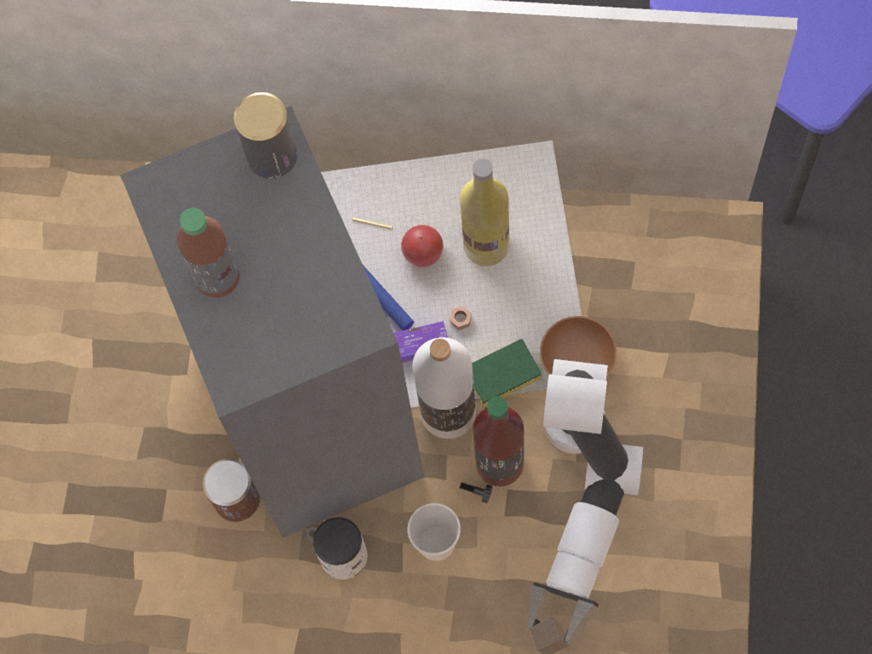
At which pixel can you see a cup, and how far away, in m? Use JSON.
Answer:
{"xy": [434, 530], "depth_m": 2.855}

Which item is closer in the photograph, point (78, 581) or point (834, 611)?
point (78, 581)

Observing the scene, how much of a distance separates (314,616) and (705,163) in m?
1.093

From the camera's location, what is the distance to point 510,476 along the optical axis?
2.836 metres

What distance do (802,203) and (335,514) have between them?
56.00 inches

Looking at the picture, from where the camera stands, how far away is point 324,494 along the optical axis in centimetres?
274.5

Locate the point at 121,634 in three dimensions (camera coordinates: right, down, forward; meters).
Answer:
(-0.486, 0.475, 2.826)

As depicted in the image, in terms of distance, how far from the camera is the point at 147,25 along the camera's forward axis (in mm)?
2977

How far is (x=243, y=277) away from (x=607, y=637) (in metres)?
0.872

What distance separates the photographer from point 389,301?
296.3 centimetres

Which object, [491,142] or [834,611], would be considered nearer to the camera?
[491,142]

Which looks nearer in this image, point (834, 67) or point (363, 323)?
point (363, 323)

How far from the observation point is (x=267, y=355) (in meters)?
2.288

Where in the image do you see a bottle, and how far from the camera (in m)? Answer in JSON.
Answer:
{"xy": [499, 443], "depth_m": 2.686}

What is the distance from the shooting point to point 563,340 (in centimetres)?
294.8

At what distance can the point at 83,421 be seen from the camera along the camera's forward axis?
9.666ft

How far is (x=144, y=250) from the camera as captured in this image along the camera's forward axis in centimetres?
304.3

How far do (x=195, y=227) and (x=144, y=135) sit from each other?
1276 mm

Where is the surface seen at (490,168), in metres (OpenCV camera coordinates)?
(0.081, -0.237, 2.734)
